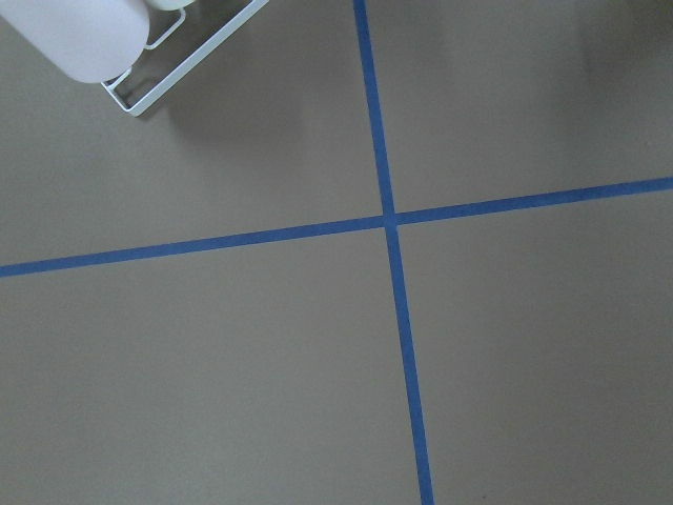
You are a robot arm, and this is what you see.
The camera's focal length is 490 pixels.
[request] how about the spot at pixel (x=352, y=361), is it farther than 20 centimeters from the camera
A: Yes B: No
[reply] A
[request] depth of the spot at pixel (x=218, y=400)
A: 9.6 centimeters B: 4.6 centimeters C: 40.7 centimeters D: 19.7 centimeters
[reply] C
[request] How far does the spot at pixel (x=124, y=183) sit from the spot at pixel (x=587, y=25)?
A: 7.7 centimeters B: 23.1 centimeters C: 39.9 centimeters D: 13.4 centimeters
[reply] C
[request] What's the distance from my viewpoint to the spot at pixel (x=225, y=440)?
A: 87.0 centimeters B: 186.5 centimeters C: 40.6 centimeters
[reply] C
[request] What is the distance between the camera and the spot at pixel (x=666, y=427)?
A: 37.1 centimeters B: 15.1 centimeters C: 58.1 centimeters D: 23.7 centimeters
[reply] A
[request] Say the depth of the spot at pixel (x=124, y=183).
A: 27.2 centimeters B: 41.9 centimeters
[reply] B
